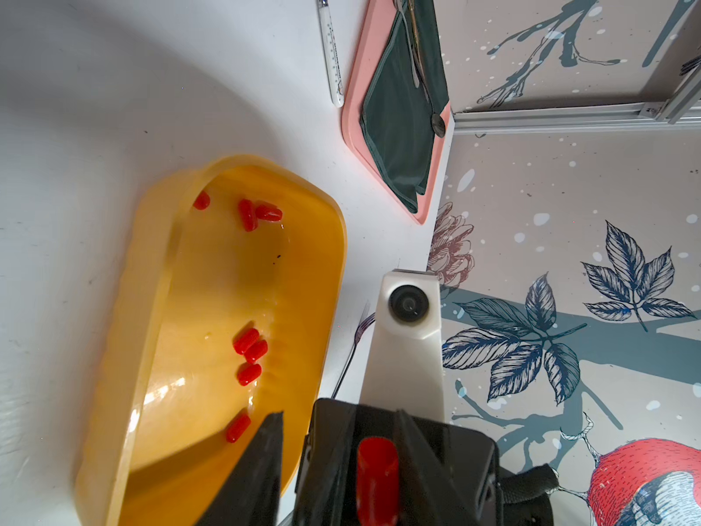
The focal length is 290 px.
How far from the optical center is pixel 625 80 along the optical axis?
626 millimetres

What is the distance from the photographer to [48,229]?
139 mm

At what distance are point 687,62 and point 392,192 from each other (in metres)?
0.61

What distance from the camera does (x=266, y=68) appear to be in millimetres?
235

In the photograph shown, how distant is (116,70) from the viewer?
151 millimetres

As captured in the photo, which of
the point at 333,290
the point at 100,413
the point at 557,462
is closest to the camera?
the point at 100,413

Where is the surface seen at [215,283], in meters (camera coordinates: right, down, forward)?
(-0.106, 0.015, 0.226)

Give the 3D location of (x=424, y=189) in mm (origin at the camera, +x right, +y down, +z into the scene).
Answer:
(147, -139, 594)

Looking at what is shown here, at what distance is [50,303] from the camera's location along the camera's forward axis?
145mm

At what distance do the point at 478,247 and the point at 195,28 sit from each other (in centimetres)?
76.4

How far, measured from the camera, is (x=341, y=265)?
0.27m

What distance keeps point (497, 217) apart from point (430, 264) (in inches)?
8.03

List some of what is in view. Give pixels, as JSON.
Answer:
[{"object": "yellow storage box", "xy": [141, 318]}]

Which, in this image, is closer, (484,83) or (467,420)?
(484,83)

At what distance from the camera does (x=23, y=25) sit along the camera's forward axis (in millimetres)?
120

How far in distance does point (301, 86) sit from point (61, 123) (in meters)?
0.19

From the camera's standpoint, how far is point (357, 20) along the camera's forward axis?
33.1 centimetres

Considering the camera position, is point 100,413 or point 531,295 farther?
point 531,295
